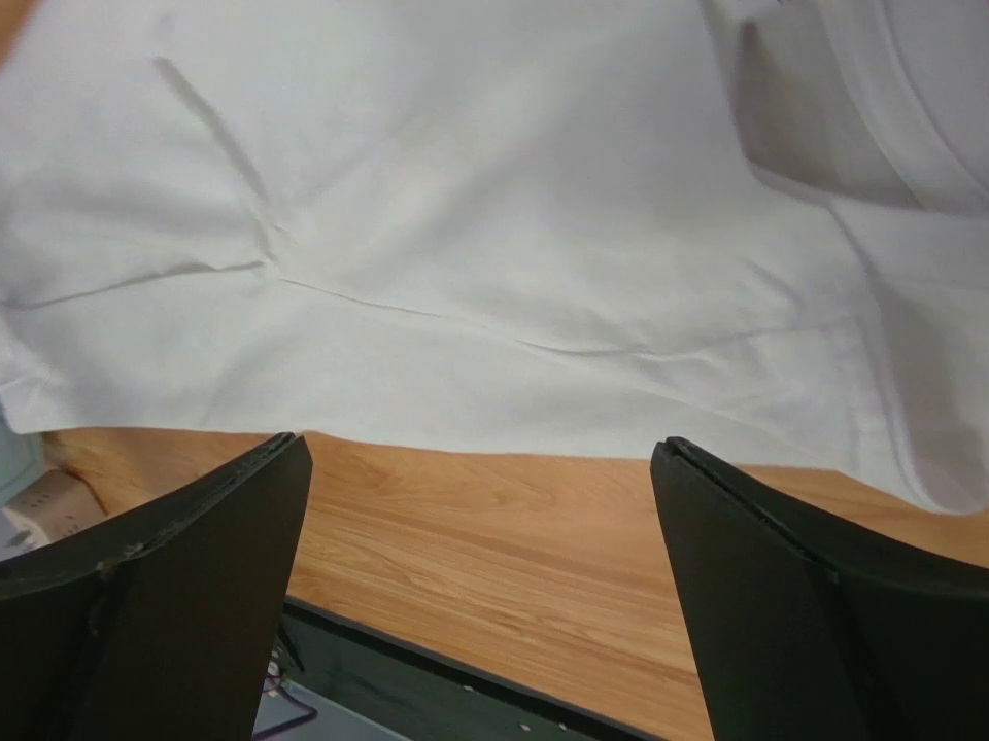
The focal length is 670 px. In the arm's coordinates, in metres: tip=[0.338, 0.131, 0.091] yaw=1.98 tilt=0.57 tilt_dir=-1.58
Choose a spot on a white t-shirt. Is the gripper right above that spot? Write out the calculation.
White t-shirt: pixel (448, 233)
Going straight down, the gripper lands at: (612, 281)
Offset right in the image ≈ -0.060 m
Offset up in the image ≈ 0.002 m
Image right, in the arm's axes = (cos(yaw), sin(yaw)) = (cos(1.98), sin(1.98)) = (-0.398, 0.917)
Image up, in the arm's axes = (-sin(yaw), cos(yaw)) = (-0.917, -0.398)
Move = offset right × image right + offset up × image up = -0.060 × (-0.398, 0.917) + 0.002 × (-0.917, -0.398) = (0.022, -0.056) m
Goal = tip + move = (0.338, 0.131) + (0.022, -0.056) = (0.360, 0.075) m
Distance to move = √(0.022² + (-0.056)²) = 0.060 m
Lined up (within 0.02 m)? 0.060 ≥ 0.02, so no
